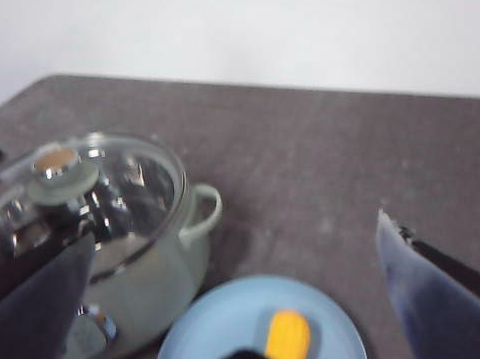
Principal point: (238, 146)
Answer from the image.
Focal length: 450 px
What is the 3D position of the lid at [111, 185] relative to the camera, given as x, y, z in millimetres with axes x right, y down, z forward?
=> (-155, 48, 553)
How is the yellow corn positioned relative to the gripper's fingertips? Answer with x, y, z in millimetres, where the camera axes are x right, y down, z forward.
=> (48, 149, 291)
